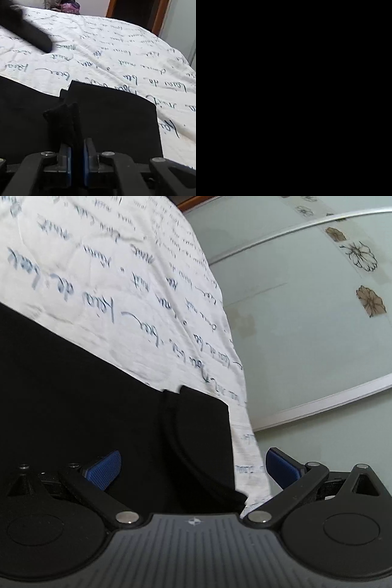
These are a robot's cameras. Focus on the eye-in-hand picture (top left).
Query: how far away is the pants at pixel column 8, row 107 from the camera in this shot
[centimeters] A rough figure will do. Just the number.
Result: 22
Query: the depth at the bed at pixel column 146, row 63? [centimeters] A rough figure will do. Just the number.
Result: 44
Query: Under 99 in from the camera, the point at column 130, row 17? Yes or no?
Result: No
